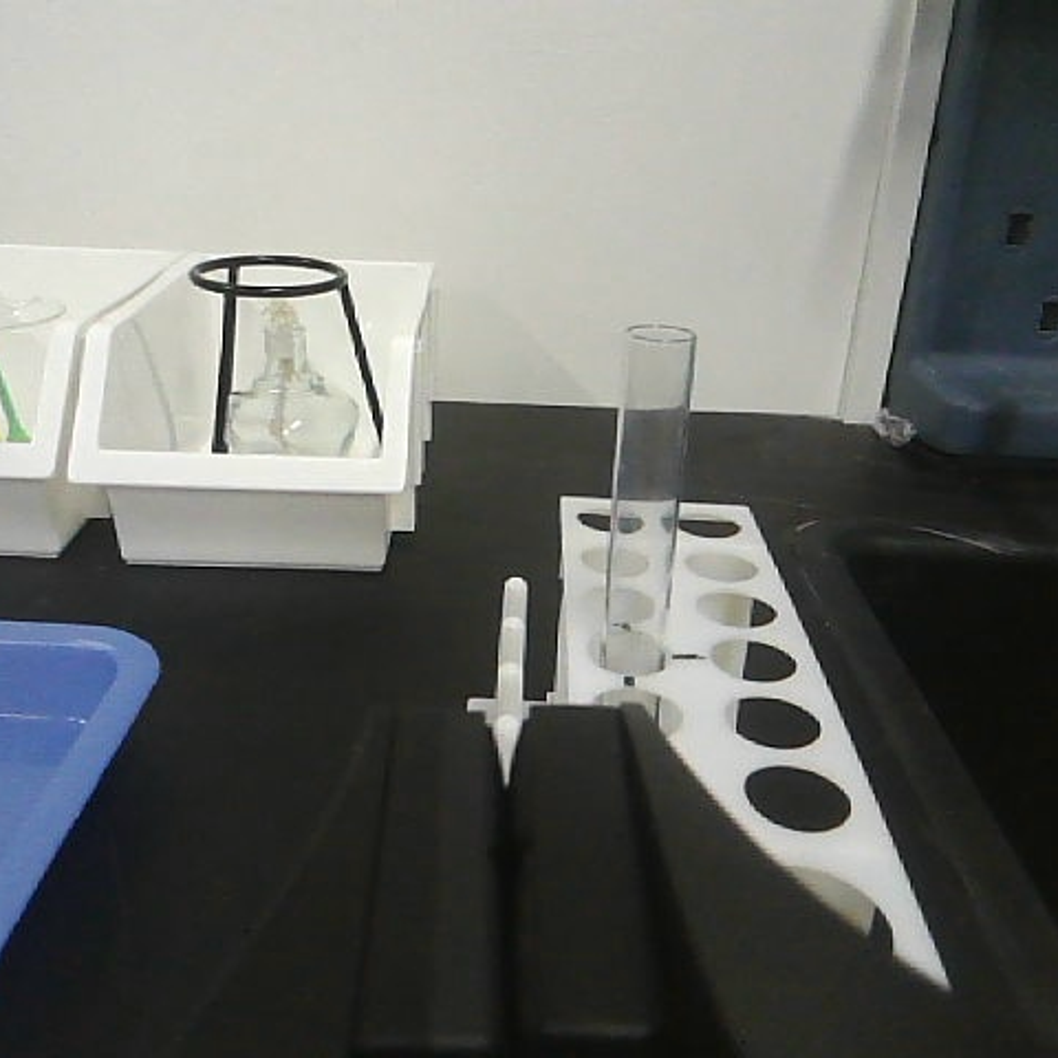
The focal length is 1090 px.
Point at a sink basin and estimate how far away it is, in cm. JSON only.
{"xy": [1056, 662], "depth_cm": 61.9}
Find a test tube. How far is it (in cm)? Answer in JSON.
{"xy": [660, 351], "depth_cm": 26.6}
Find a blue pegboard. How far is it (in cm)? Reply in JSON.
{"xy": [1056, 318], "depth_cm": 73.2}
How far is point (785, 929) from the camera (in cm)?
7.6
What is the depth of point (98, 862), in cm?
35.7
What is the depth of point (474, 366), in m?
0.780
